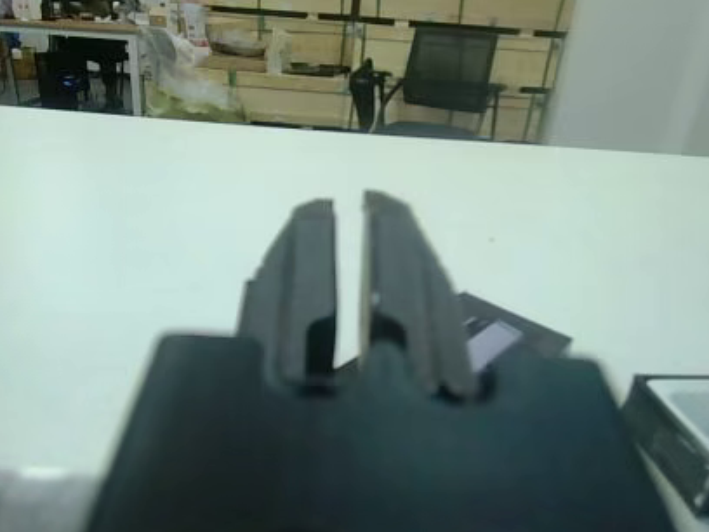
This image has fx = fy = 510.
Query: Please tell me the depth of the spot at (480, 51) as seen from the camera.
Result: 116.2 in
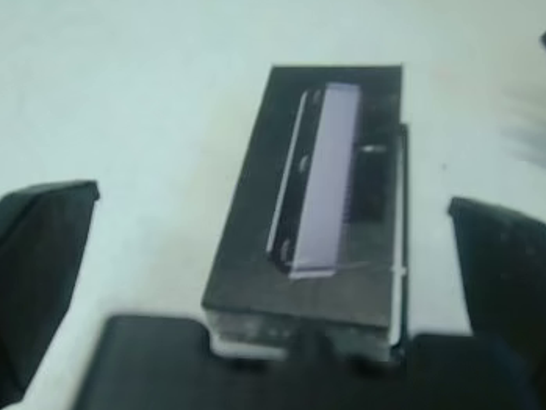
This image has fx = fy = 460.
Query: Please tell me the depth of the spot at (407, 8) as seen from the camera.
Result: 12.9 in
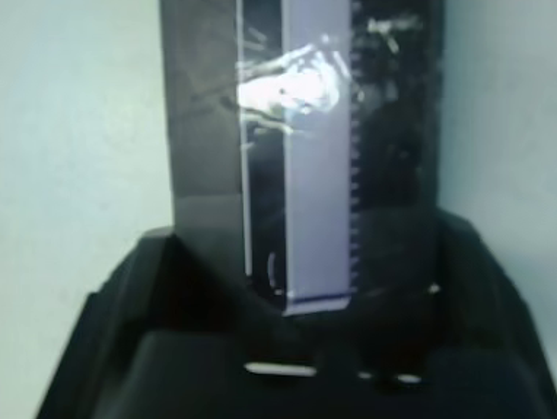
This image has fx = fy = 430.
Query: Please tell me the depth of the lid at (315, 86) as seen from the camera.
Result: 3.6 in
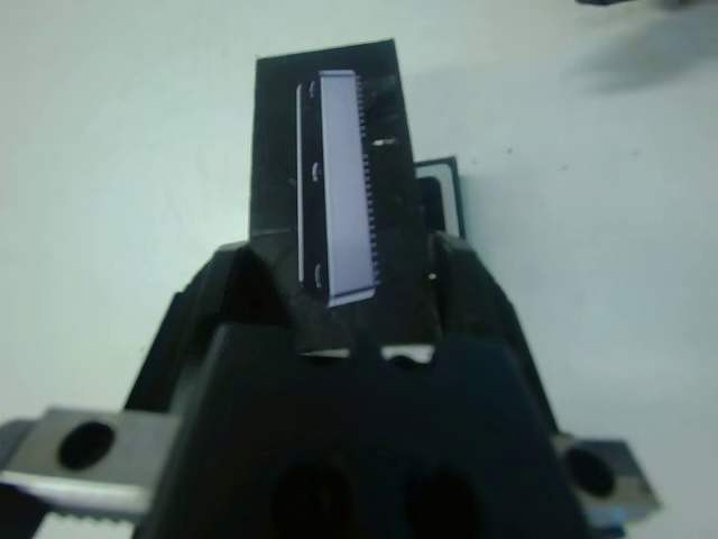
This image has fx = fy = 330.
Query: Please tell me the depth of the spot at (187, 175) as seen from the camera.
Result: 10.8 in
